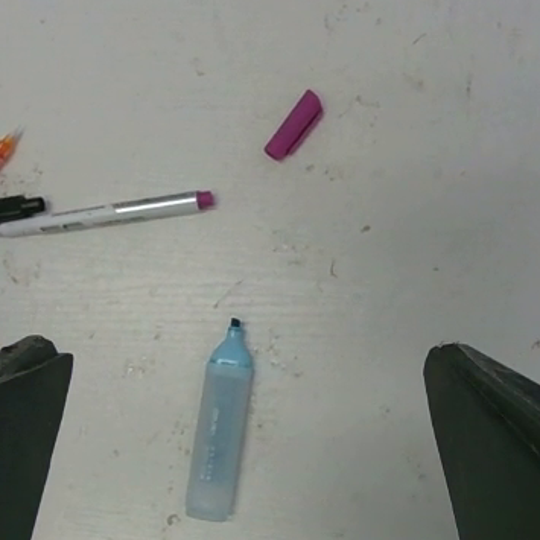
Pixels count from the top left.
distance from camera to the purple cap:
36.5 cm
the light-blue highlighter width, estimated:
2.6 cm
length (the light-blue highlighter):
10.3 cm
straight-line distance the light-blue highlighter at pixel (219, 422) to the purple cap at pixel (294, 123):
16.5 cm
